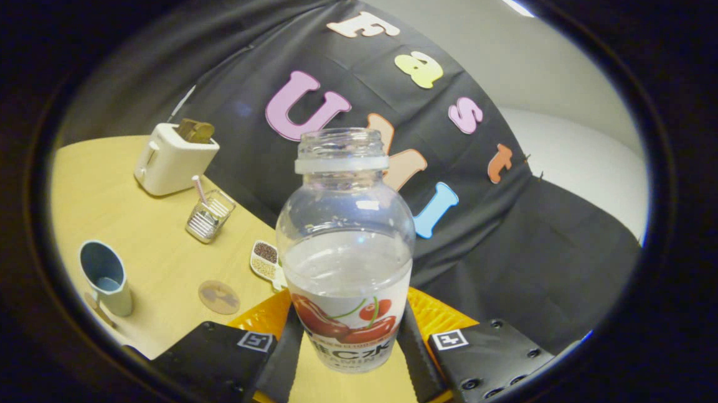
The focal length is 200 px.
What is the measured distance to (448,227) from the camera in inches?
38.14

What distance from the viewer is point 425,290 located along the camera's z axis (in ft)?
3.298

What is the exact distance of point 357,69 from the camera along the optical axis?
727 mm

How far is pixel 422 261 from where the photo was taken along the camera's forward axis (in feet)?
3.167

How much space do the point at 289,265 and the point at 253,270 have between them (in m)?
0.449

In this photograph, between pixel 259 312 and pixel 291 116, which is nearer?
pixel 259 312

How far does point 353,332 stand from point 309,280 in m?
0.042

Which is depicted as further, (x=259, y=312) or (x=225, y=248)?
(x=225, y=248)

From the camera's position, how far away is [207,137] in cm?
42.8

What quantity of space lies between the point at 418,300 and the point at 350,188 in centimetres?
9.2

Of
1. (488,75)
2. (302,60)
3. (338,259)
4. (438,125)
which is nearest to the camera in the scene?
(338,259)

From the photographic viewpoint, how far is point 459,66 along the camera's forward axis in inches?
32.86

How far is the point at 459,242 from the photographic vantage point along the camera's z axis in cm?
99.6

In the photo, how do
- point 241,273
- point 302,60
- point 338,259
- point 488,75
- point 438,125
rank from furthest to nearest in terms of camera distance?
point 488,75 > point 438,125 > point 302,60 > point 241,273 > point 338,259

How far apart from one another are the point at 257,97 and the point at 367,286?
3.039 ft

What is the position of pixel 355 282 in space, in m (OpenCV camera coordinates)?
(-0.002, 0.039, 0.081)

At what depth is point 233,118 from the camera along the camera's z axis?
683 millimetres

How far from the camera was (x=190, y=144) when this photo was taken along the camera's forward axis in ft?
1.172

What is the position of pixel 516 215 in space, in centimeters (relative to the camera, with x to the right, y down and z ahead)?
(97.7, 9.2, 98.9)

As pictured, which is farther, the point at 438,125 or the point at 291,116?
the point at 438,125

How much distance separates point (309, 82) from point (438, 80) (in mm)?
642

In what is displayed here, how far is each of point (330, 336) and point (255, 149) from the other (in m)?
0.832

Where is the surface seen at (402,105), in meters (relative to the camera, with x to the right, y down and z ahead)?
(0.194, -0.489, 0.799)
